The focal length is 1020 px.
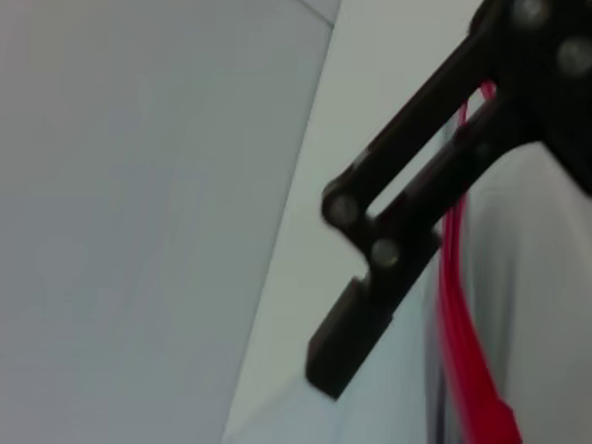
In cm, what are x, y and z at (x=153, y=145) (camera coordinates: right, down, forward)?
(-7.7, -4.2, 55.5)

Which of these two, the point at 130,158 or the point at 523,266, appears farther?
the point at 130,158

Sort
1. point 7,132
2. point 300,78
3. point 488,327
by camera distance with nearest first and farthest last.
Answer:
point 488,327, point 7,132, point 300,78

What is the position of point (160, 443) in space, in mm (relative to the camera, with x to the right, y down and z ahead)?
(-65, 108, 491)

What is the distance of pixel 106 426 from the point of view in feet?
1.558

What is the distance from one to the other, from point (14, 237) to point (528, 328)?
0.800ft

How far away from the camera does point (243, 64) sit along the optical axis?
623mm

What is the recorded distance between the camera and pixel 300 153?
632 millimetres

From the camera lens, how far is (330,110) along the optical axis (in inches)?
24.83

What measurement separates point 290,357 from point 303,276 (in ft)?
0.173

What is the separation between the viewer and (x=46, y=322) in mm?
473

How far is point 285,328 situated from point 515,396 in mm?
185

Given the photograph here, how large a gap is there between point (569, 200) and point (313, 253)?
18.2cm

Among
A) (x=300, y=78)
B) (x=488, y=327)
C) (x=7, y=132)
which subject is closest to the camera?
(x=488, y=327)

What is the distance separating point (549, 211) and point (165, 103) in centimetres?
25.1

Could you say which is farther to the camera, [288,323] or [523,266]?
[288,323]

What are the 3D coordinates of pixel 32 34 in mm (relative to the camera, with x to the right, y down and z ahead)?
(-136, -98, 528)

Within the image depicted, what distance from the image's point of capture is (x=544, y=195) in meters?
0.403

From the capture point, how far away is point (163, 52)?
1.915 feet

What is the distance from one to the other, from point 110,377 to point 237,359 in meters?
0.080

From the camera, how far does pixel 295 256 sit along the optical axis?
55.9 centimetres

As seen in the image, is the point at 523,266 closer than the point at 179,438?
Yes

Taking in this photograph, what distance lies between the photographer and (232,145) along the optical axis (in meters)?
0.594
